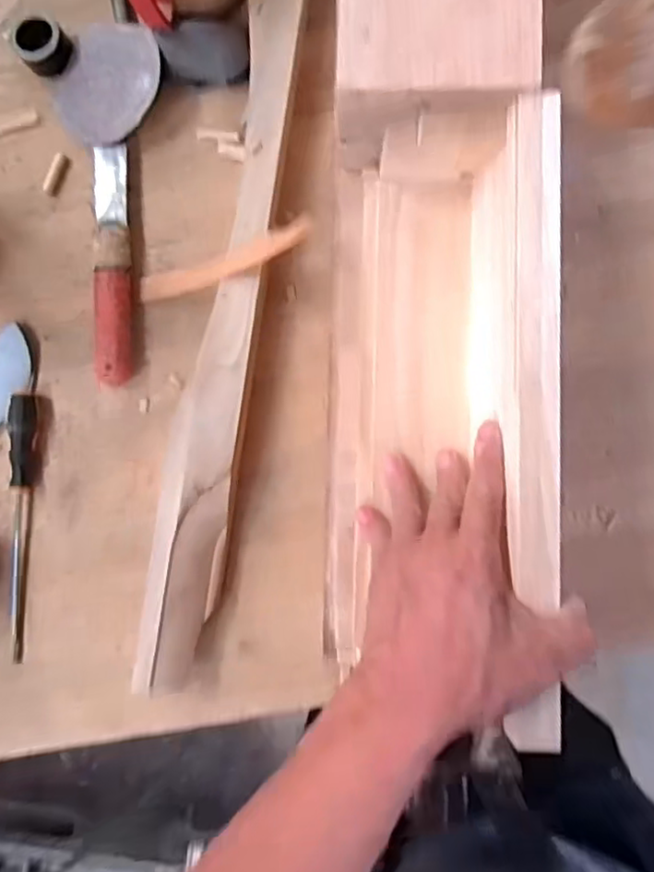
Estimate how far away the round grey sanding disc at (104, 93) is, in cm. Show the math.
Edges: (104, 25), (104, 147)
Actual size ≈ 11.1 cm
Size in the image = 147 - 25 = 122 px
Focal length ≈ 640 px
Depth = focal length * actual size / size in the image = 640 * 11.1 / 122 = 58.2 cm
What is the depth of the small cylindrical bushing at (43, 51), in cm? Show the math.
Edges: (20, 21), (65, 71)
Actual size ≈ 6.3 cm
Size in the image = sqrt((65 - 20)^2 + (71 - 21)^2) = 67 px
Depth = focal length * actual size / size in the image = 640 * 6.3 / 67 = 60.2 cm
